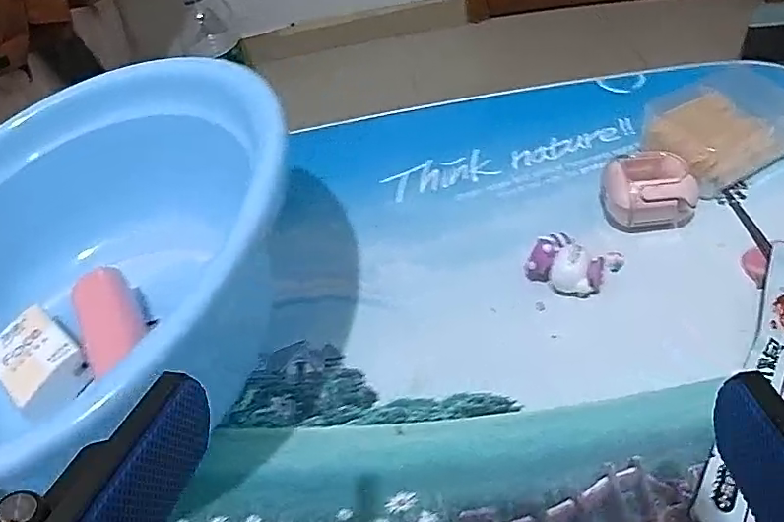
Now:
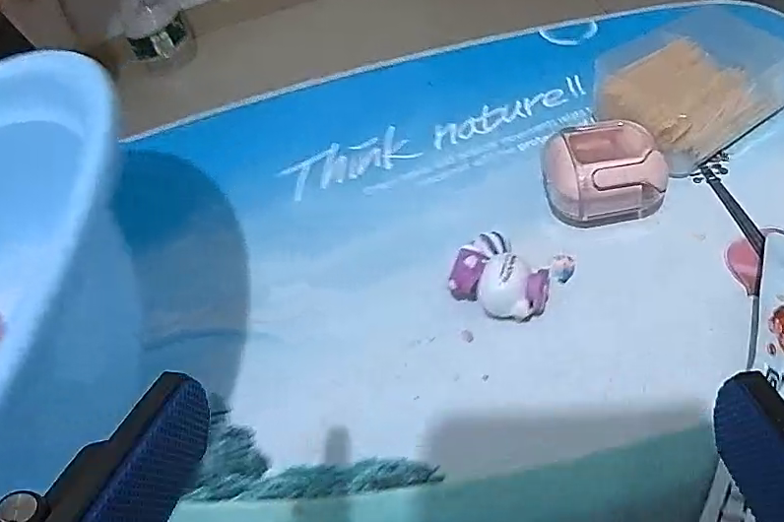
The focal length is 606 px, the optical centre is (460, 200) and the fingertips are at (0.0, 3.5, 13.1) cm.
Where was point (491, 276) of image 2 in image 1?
[562, 259]
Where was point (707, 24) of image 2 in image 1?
[735, 80]
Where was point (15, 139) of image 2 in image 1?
[154, 129]
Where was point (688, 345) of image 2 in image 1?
[708, 322]
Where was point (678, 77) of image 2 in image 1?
[710, 121]
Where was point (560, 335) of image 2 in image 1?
[611, 309]
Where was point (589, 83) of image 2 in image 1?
[638, 123]
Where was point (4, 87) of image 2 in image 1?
[145, 82]
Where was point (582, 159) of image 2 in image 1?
[633, 178]
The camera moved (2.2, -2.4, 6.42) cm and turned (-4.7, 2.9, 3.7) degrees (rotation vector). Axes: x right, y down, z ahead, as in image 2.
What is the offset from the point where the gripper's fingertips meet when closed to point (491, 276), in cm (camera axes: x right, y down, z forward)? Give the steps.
Match in image 1: (562, 259)
Lens distortion: small
With the camera's turn undone = (562, 259) rotated by (4.7, -2.9, -3.7) degrees = (532, 203)
Shift in y = 203 − 276 = -73 px
Pixels from centre = 203 − 200 = 3 px
Depth = (focal length × move down − pixels from centre × move ahead) / shift = (606 × (-2.4) − 3 × 6.42) / (-73) = (-1454.4 − 19.26) / (-73) = -1473.66 / (-73) = 20.2 cm
Right of the camera = (x − centre x) × depth / focal length = (491 − 460) × 20.2 / 606 = 1.0 cm
Down from the camera = (y − centre y) × depth / focal length = (276 − 200) × 20.2 / 606 = 2.5 cm
From the fingertips = (right, down, depth) − fingertips = (1.0, 2.5, 20.2) − (0.0, 3.5, 13.1) = (1.0, -1.0, 7.1) cm
If I closed now, would that point be between the fingertips? no
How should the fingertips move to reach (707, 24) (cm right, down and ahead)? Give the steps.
Match in image 1: (735, 80)
Lens distortion: too large to triangulate
Depth ≈ 31.0 cm
Right of the camera ≈ 13.9 cm
Down from the camera ≈ -9.9 cm
From the fingertips = (right, down, depth) − fingertips = (13.9, -9.9, 31.0) − (0.0, 3.5, 13.1) = (13.9, -13.4, 17.9) cm
If I closed now, would that point be between the fingertips? no
